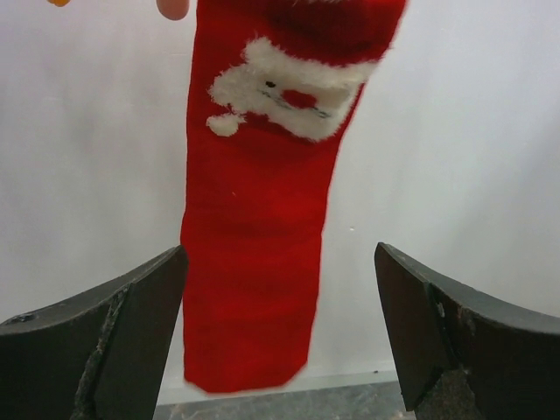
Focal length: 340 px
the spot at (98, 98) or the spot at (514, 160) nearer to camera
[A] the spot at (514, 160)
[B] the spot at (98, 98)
[B] the spot at (98, 98)
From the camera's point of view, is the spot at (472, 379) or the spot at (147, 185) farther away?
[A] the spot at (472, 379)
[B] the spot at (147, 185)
[B] the spot at (147, 185)
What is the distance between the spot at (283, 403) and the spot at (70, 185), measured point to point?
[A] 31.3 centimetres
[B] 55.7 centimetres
[A] 31.3 centimetres
